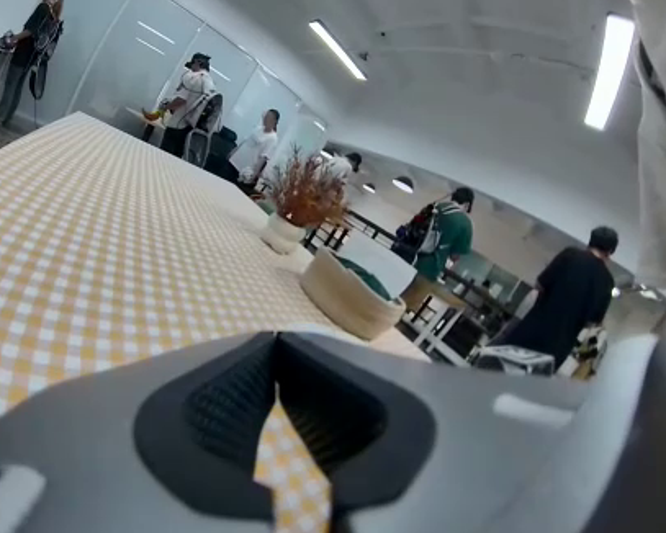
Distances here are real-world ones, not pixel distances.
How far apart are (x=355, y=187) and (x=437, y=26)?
4.243 metres

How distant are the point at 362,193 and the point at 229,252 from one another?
6.369 m

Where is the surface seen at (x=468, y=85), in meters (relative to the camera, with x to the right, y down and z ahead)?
(2.307, -2.627, 3.134)

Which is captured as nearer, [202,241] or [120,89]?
[202,241]

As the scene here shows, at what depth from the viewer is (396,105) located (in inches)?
151.51

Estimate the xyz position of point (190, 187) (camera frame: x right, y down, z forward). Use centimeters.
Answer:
(-41.9, -22.7, 62.0)

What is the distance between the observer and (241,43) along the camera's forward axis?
250.6 cm

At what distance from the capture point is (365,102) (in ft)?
13.799

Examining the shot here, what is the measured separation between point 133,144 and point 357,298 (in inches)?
34.58

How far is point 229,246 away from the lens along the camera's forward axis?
1.482ft

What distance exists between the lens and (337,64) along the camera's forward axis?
3.751m

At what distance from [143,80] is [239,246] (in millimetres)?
3536

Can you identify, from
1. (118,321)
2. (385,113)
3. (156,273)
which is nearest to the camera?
(118,321)

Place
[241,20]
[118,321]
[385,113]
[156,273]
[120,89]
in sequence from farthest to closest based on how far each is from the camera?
[385,113]
[241,20]
[120,89]
[156,273]
[118,321]

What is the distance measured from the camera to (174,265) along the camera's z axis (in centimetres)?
27.9

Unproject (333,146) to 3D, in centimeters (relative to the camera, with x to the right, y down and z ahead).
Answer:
(8.2, -248.9, 479.8)

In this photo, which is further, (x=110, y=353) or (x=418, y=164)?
(x=418, y=164)

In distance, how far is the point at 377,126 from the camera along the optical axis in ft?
13.247

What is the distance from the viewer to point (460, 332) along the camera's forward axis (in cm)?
391.7

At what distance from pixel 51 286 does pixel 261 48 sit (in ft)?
14.230

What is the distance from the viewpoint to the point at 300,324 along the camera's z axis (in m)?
0.375

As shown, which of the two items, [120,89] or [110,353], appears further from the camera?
[120,89]

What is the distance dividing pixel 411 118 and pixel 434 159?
900mm
